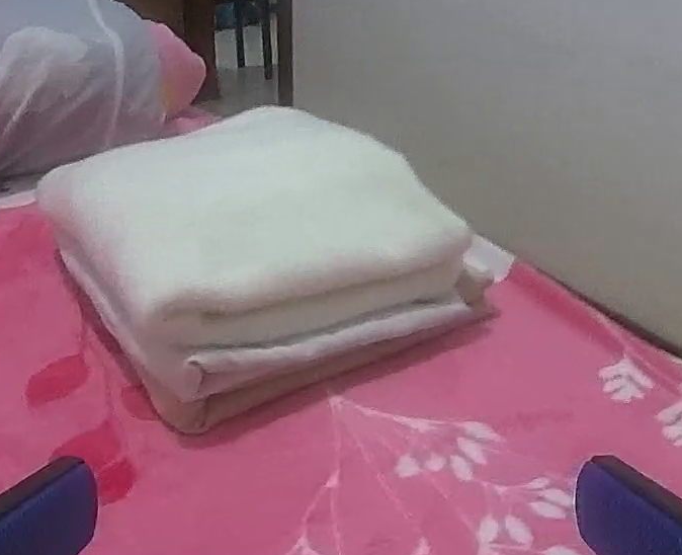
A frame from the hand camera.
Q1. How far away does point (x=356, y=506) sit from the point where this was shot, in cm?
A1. Around 36.9 centimetres.

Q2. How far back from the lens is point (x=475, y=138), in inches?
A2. About 60.1 inches from the camera.

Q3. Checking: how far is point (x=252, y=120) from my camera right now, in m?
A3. 0.578 metres from the camera.

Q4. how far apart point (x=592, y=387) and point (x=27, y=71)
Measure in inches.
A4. Around 24.0 inches.

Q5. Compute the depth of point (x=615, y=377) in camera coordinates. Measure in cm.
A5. I'd say 45.1 centimetres.

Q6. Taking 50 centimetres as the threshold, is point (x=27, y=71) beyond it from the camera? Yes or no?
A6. Yes.

